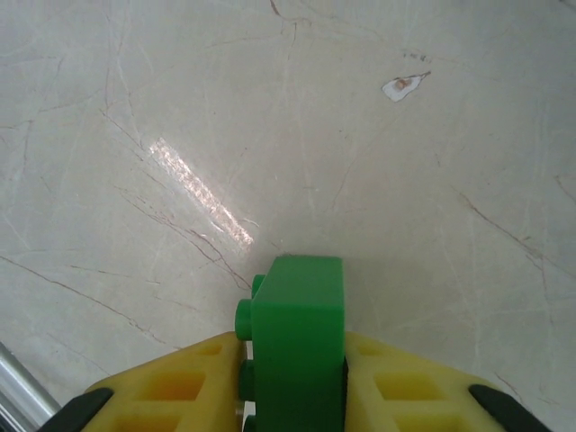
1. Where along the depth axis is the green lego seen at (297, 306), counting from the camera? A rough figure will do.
7cm
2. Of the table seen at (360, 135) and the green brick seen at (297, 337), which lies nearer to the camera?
the green brick
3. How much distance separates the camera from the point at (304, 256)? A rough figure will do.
10cm
